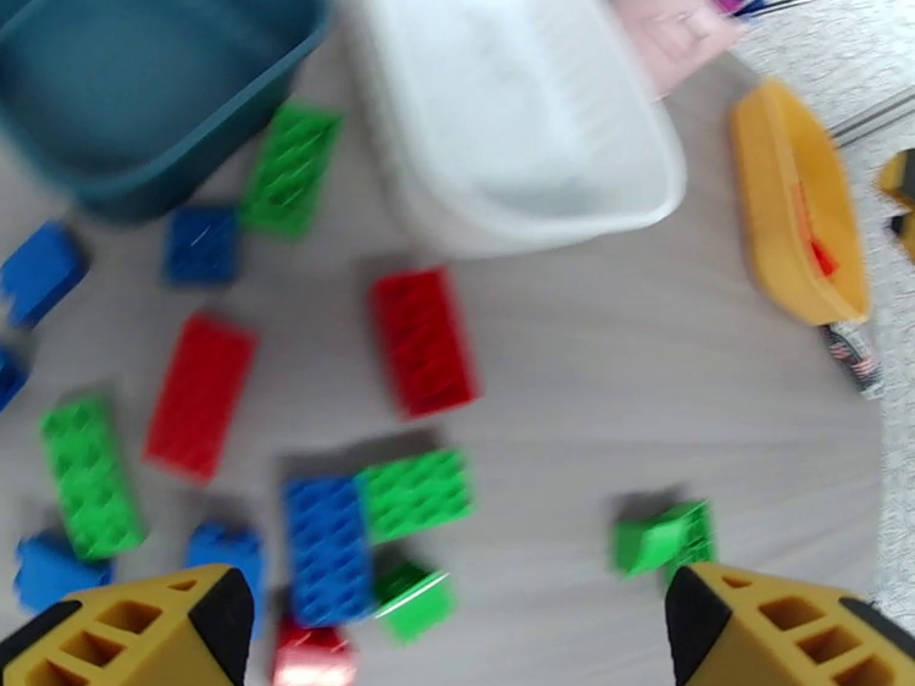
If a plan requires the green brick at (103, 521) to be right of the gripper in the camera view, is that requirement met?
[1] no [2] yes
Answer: 1
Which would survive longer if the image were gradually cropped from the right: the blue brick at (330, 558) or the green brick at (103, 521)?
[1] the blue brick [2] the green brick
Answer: 2
